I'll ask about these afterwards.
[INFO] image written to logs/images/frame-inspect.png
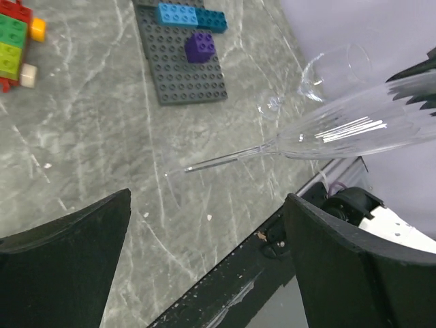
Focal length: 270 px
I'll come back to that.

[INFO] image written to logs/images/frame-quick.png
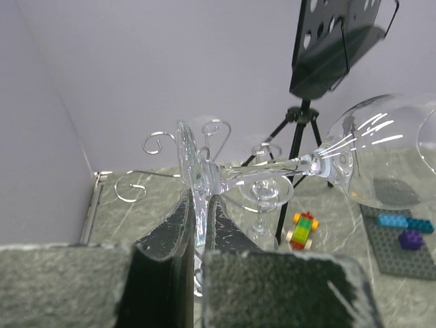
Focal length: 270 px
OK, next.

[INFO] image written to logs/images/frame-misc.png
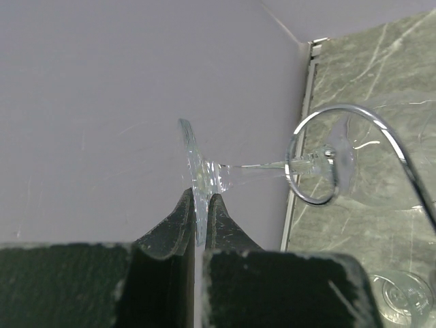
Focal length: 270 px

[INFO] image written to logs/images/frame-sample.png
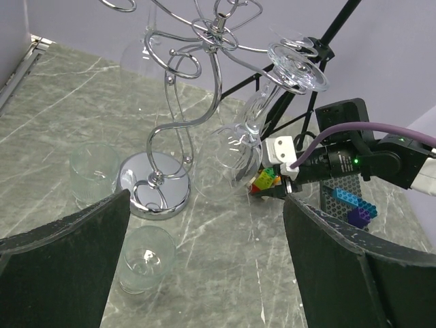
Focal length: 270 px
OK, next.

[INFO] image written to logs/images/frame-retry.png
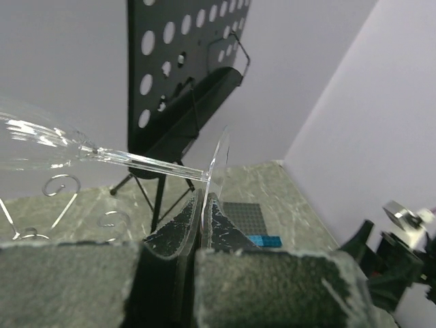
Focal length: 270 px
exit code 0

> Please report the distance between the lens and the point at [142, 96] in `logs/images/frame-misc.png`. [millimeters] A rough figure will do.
348 mm.
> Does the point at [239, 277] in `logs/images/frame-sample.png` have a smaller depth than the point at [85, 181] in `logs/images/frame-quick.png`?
Yep.
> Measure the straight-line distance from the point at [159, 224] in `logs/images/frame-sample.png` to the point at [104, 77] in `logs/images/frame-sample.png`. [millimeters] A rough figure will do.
403 mm.
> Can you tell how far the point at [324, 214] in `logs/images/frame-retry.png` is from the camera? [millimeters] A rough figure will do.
974 mm.
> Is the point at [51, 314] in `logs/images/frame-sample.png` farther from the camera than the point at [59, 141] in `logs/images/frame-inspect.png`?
Nope.
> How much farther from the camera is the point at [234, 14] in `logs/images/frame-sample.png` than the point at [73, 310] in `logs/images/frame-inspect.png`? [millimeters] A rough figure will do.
555 mm.
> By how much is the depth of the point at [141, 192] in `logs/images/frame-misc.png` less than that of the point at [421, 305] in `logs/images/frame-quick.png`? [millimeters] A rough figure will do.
214 mm.
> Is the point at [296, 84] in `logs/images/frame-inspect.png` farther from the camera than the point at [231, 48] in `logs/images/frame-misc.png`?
Yep.
